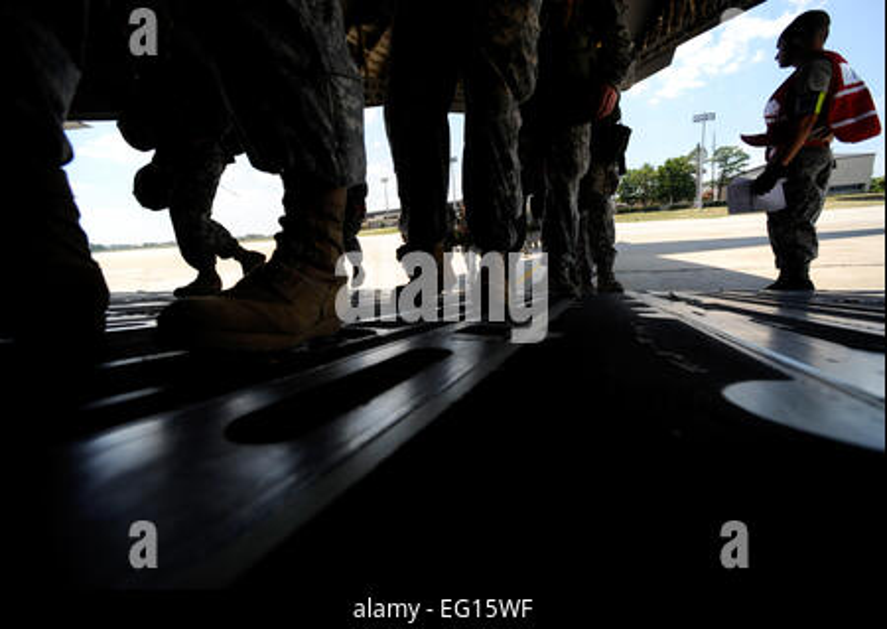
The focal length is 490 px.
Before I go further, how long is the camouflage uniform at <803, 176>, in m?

1.12

